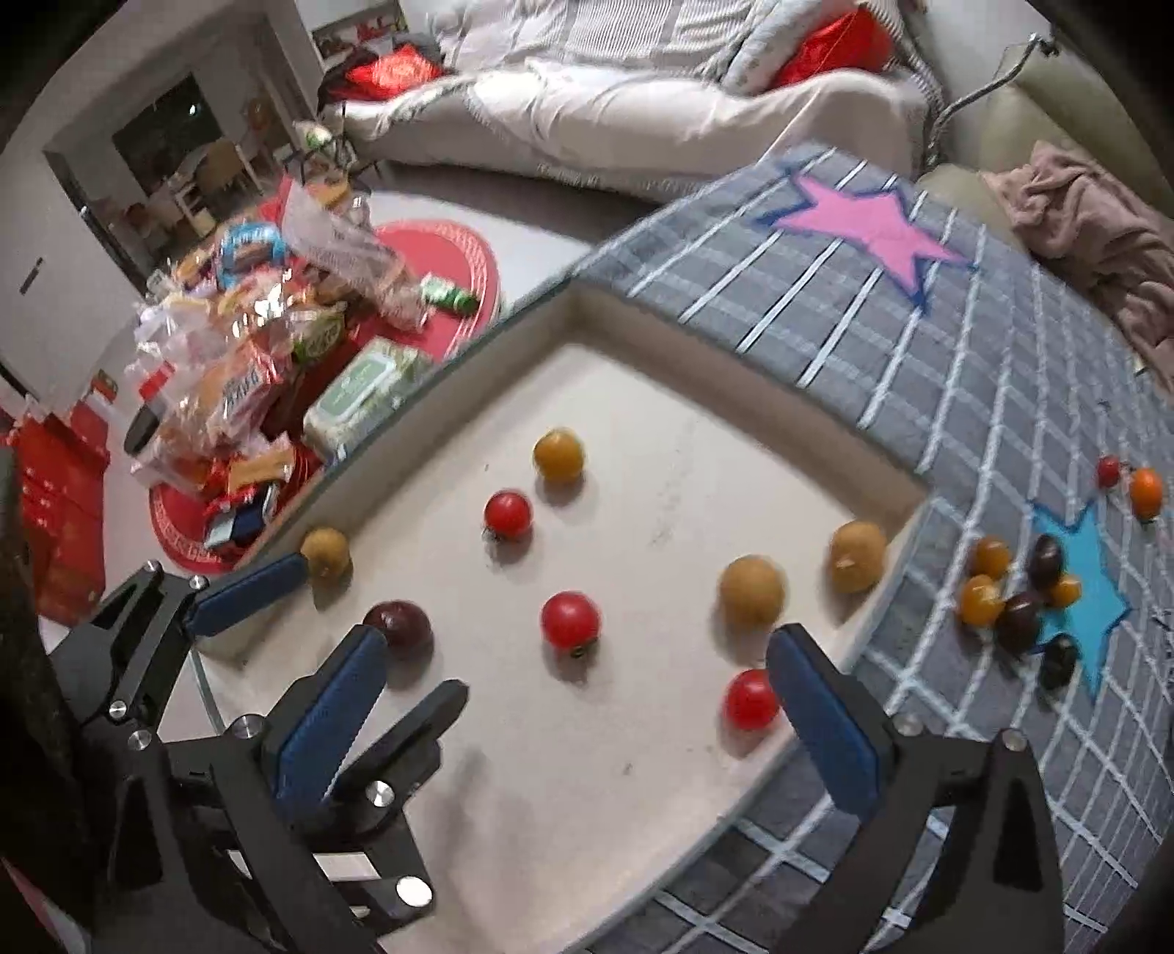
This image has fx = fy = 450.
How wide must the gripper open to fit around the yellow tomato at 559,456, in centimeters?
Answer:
2 centimeters.
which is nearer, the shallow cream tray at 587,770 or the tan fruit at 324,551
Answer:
The shallow cream tray.
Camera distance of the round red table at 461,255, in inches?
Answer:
25 inches.
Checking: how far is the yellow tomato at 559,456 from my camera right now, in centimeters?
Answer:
19 centimeters.
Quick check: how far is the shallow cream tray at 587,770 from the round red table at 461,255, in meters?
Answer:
0.73 meters.
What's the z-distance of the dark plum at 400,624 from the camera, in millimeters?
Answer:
158 millimeters.
